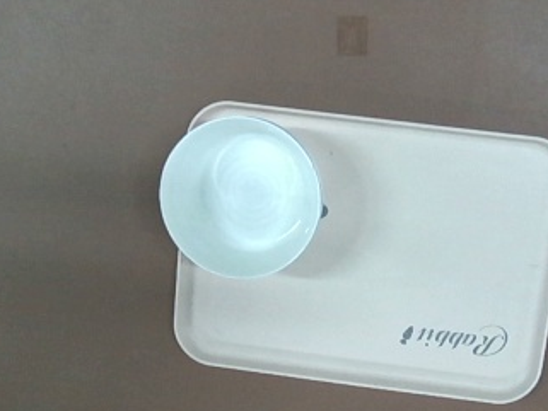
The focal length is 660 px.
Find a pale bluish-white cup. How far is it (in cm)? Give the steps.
Position in the image: (241, 203)
Opposite edges: (159, 196), (320, 196)
Apparent span = 320 - 159 = 161 px
Real span ≈ 11.8 cm
Depth = focal length * real span / apparent span = 660 * 11.8 / 161 = 48.4 cm
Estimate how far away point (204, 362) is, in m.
0.565
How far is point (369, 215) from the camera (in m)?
0.536
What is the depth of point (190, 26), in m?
0.521
